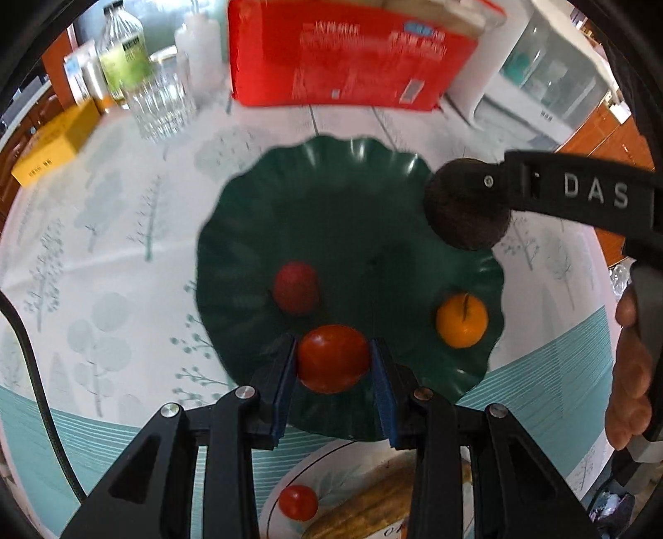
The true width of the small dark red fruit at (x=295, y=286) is 0.028 metres.
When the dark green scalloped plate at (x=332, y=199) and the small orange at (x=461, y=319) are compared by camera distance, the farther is the dark green scalloped plate.
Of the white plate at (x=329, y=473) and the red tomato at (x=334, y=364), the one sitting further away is the white plate.
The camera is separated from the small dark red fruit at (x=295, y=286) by 0.147 metres.
